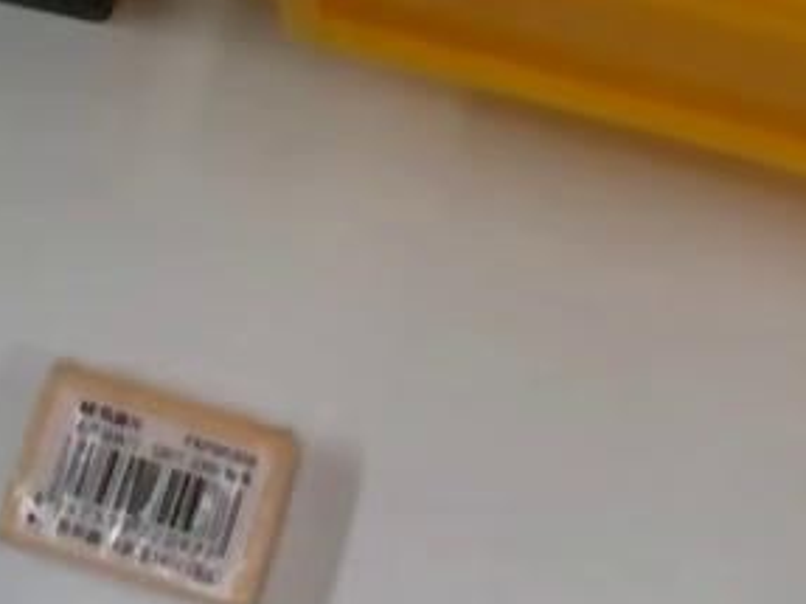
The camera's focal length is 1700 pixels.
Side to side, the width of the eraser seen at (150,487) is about 2 centimeters.
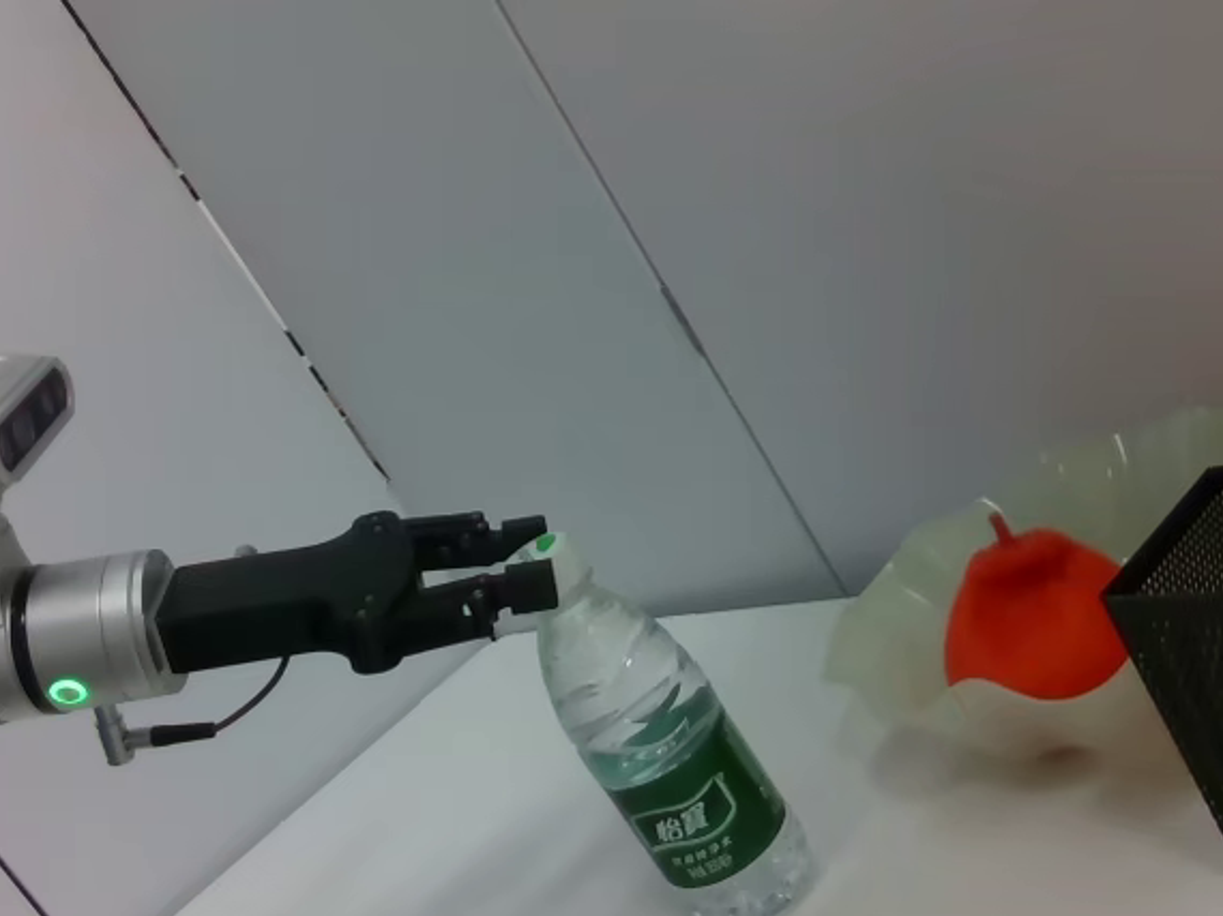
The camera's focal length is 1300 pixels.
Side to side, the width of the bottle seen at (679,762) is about 6 centimeters.
